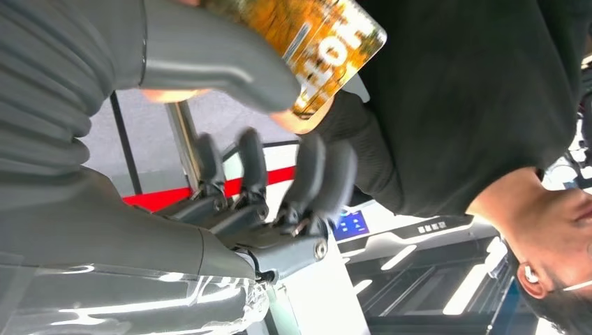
Please tell me the depth of the surface at (544, 103) as seen from the camera. [m] Return JSON.
Answer: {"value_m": 0.426}
How far is the surface at (533, 40) from where the picture was taken? [m] Return JSON.
Answer: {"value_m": 0.410}
From the camera, how far is the surface at (449, 139)? [m] Return JSON.
Answer: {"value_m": 0.453}
Now find how far the surface at (449, 139) is from the surface at (544, 103). [m] Return JSON.
Answer: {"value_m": 0.135}
